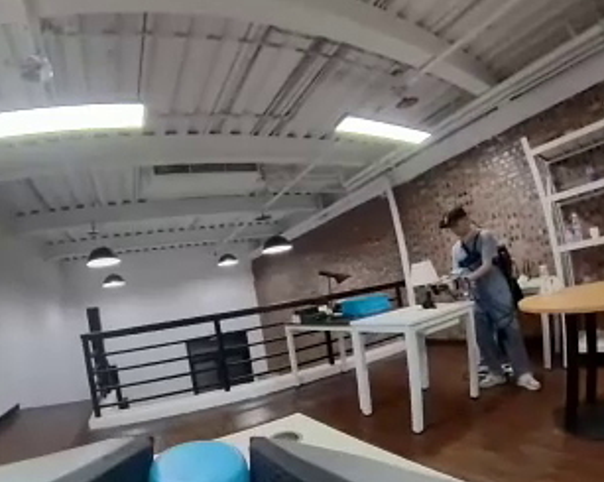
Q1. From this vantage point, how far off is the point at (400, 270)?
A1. 192.5 in

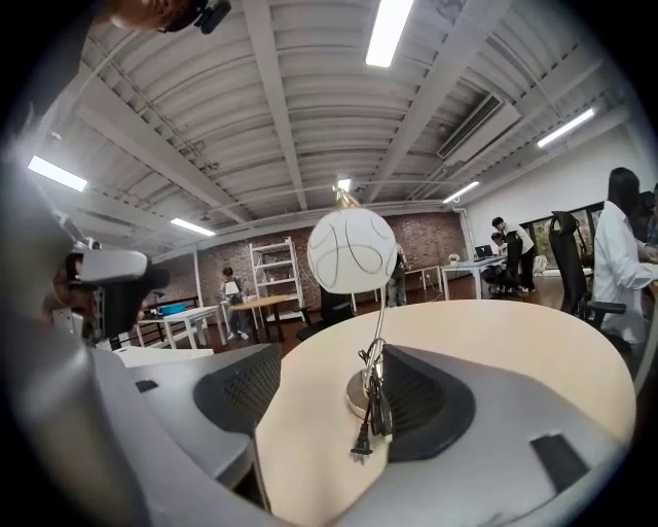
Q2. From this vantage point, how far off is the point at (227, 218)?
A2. 149.2 in

